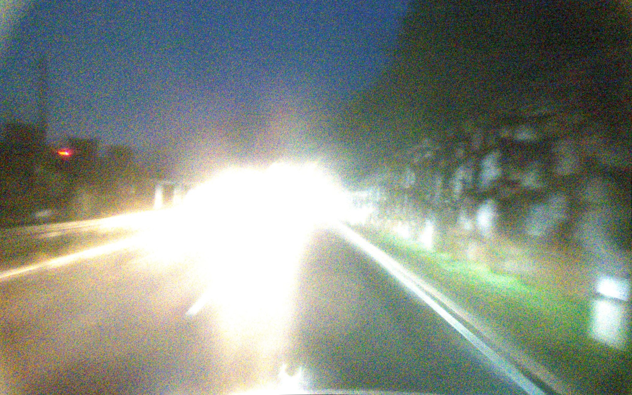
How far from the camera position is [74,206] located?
14.6m

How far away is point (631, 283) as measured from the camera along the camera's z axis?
4723mm

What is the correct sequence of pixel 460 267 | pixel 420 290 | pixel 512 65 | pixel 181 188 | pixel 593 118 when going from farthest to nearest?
pixel 181 188, pixel 512 65, pixel 460 267, pixel 420 290, pixel 593 118

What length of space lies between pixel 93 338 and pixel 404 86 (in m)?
27.7

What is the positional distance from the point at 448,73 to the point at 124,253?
677 inches

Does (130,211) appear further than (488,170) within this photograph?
Yes

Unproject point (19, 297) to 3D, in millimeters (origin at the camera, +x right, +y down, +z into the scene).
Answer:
(-2218, 719, 3905)

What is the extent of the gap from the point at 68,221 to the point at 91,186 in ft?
6.22

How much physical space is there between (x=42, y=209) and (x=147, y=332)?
8.37m

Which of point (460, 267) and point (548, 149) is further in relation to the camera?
point (460, 267)

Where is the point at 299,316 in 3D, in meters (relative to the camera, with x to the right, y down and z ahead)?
(-0.28, 1.49, 6.84)

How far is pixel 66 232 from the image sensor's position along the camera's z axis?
1312 cm

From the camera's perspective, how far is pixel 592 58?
696cm

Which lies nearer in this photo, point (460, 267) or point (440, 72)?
point (460, 267)

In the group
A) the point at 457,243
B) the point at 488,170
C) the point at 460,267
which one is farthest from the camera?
the point at 457,243

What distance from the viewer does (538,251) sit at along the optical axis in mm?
7961

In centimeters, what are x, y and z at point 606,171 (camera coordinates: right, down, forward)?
(335, -25, 625)

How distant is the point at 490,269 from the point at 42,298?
7210 millimetres

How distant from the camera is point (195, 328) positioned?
6.12m

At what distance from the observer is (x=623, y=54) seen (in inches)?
250

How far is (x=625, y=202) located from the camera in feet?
18.0

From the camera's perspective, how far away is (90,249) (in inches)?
570

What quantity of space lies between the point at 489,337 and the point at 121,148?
16.5 metres
